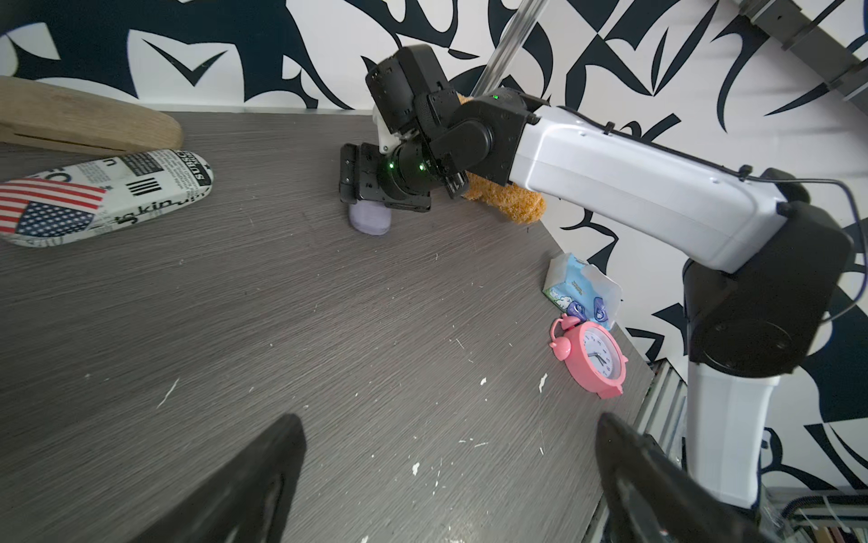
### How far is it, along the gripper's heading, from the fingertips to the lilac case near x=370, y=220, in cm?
35.7 cm from the fingertips.

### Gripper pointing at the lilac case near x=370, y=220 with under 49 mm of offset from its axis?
no

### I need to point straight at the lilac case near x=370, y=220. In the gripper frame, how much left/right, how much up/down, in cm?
It's 10.4 cm left and 6.1 cm down.

